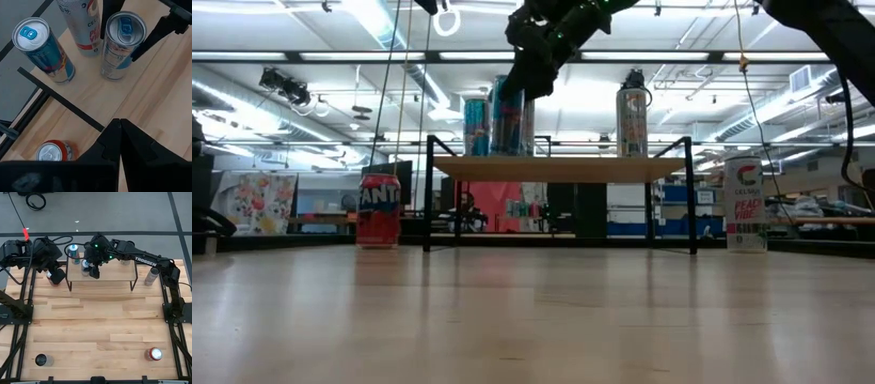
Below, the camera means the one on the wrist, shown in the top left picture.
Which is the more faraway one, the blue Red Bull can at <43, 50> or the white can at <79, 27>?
the white can
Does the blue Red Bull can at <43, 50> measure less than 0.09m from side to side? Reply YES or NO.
YES
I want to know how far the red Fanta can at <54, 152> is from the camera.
around 33.9cm
